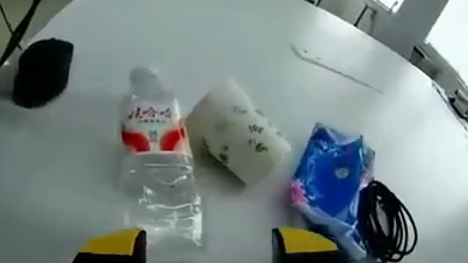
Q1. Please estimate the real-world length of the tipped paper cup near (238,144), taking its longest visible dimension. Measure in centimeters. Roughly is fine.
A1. 8cm.

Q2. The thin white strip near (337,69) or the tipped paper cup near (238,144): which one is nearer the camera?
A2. The tipped paper cup.

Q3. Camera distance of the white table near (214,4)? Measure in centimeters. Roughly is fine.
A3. 54cm.

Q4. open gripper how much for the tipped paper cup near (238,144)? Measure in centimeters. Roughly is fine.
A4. 5cm.

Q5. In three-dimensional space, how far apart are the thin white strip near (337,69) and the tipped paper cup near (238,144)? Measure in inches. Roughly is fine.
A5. 17in.

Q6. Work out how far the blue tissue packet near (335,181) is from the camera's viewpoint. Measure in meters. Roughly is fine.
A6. 0.23m.

